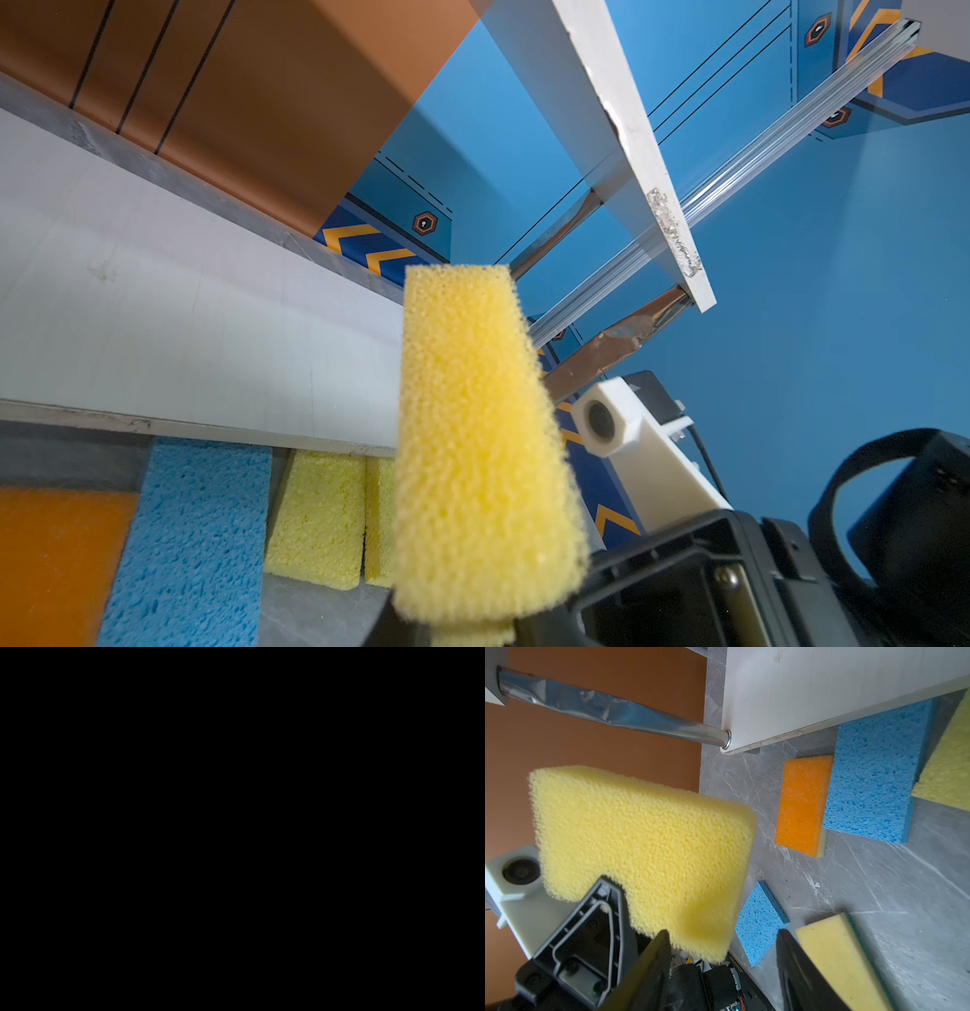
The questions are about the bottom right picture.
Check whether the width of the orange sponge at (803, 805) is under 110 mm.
yes
